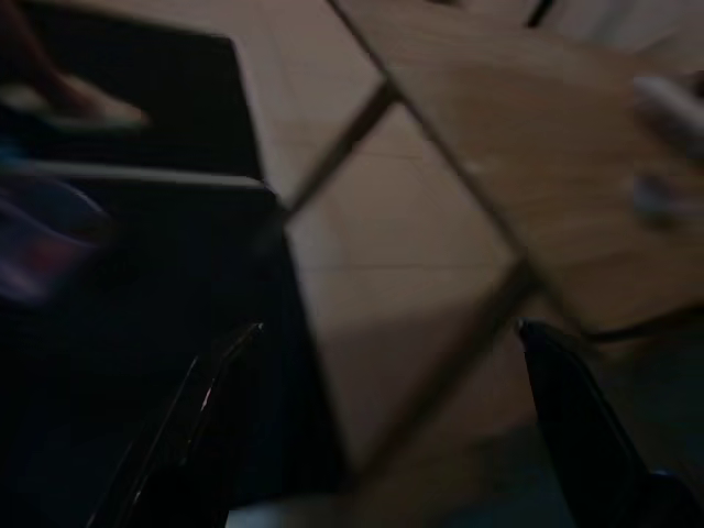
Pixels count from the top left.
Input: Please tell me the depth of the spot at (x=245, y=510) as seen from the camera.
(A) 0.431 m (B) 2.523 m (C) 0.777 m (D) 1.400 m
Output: C
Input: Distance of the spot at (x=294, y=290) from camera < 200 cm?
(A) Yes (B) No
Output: A
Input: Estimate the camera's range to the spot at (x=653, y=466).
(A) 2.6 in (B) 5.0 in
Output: A
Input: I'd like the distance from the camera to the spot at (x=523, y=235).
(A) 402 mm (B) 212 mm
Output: A
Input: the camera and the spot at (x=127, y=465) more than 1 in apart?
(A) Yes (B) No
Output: A
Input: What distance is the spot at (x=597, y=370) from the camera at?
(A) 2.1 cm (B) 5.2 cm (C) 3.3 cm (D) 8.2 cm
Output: D
